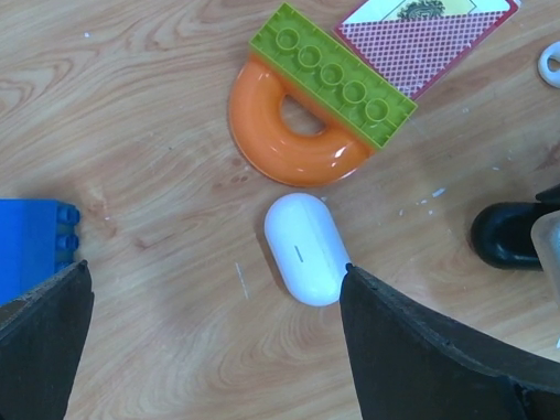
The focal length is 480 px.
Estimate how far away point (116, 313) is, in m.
0.294
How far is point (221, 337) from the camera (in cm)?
29.1
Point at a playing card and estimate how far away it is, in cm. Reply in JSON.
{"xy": [430, 14], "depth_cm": 27.7}
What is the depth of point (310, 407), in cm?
28.6
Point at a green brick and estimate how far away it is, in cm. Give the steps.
Pixel: (291, 43)
Edge pixels: (266, 24), (398, 127)
Size in pixels = √((398 - 266)² + (127 - 24)²) = 167 px
True size ≈ 9.4 cm
Depth = focal length · true size / size in pixels = 480 · 9.4 / 167 = 27.0 cm
